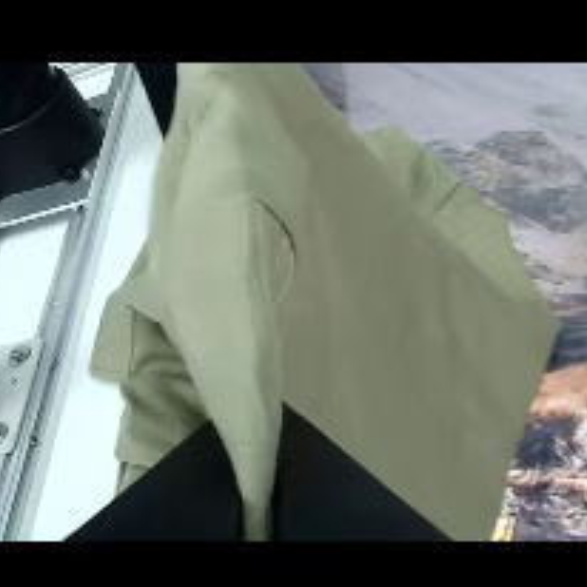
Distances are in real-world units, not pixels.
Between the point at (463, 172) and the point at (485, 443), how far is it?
About 0.237 meters
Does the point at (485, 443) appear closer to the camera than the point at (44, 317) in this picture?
Yes
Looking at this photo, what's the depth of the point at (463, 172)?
About 0.541 meters
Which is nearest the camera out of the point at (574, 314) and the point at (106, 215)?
The point at (574, 314)
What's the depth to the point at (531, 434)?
About 0.416 meters
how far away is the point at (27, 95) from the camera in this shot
About 0.665 meters
